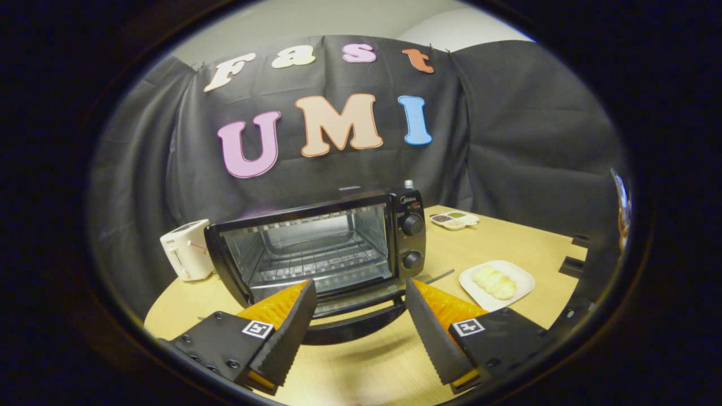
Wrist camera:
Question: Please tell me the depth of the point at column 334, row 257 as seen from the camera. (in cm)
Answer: Somewhere near 37.0 centimetres.

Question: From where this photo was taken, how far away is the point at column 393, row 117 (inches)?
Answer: Estimated at 29.2 inches.

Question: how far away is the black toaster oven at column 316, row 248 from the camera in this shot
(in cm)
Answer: Estimated at 41.2 centimetres.

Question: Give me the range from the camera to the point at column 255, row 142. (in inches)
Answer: I'd say 23.9 inches.

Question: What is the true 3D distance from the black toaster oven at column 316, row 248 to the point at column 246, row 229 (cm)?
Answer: I get 22.5 centimetres.

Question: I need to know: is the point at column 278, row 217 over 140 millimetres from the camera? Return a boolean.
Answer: true

